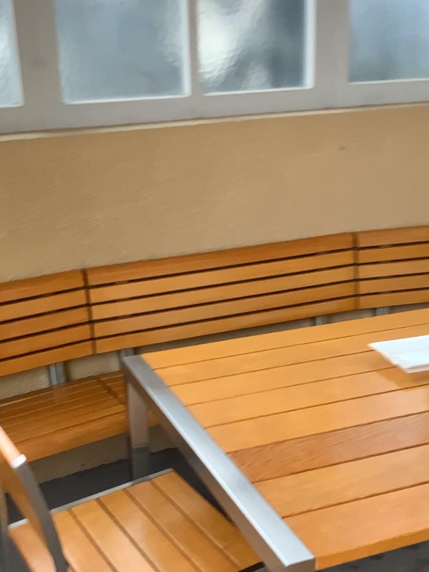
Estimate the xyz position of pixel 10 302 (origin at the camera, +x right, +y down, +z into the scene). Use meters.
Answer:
(-0.68, 0.05, 2.39)

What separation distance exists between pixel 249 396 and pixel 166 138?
1.25m

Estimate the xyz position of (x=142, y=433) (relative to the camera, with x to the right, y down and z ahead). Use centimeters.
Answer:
(-19, 39, 191)

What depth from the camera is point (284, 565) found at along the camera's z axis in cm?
110

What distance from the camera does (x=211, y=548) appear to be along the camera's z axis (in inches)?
60.9

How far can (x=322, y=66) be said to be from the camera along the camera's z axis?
2.90 metres

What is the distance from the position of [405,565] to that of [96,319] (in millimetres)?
1264

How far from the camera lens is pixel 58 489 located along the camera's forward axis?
2543mm

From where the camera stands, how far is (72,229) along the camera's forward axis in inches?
99.2

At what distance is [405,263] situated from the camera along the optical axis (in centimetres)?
298

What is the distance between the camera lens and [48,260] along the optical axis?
251 centimetres

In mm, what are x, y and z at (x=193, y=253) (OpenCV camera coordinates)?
(-76, -120, 2736)

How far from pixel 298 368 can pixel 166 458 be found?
36.2 inches

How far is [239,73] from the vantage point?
9.29 ft

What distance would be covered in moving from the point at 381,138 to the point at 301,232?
0.47 m

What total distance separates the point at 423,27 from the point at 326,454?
2164 millimetres

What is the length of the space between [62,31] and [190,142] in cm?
58

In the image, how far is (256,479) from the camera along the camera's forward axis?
4.28 ft
